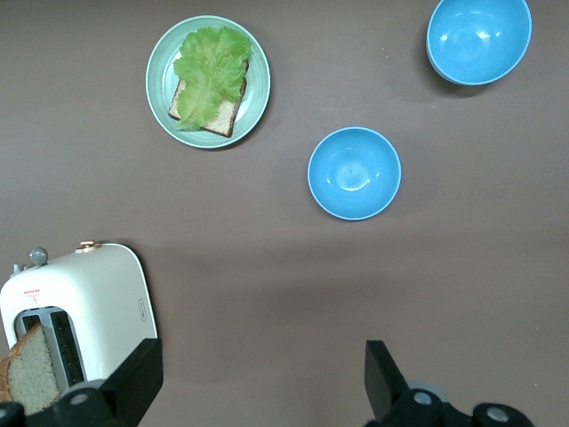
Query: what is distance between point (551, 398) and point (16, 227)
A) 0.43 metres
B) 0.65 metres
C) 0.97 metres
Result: C)
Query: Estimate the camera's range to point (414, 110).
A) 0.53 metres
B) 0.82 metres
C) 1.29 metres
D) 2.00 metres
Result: A)
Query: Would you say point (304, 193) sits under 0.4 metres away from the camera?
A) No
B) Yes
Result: A)
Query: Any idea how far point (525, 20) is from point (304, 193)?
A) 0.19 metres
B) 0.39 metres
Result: B)
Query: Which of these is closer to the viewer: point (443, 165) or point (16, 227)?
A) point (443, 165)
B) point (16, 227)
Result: A)
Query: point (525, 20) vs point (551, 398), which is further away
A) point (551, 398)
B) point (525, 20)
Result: A)
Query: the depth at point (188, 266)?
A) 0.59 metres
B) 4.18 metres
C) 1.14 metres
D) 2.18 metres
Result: A)
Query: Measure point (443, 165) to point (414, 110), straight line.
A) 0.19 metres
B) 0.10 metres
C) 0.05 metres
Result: B)
